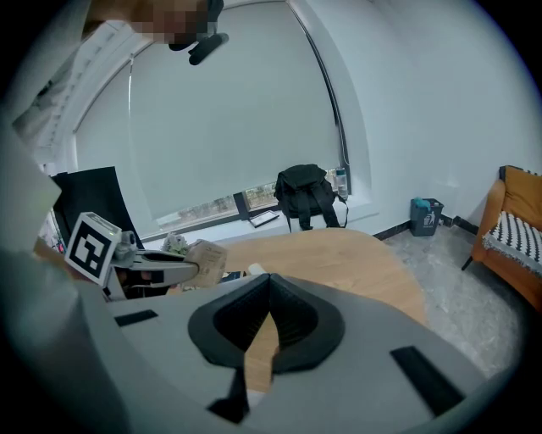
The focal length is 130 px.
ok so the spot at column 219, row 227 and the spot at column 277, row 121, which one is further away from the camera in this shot the spot at column 219, row 227
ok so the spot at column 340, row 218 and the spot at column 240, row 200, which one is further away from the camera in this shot the spot at column 240, row 200
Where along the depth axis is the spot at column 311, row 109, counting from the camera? 77.2 centimeters
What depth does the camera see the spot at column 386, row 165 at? 67.3 centimeters
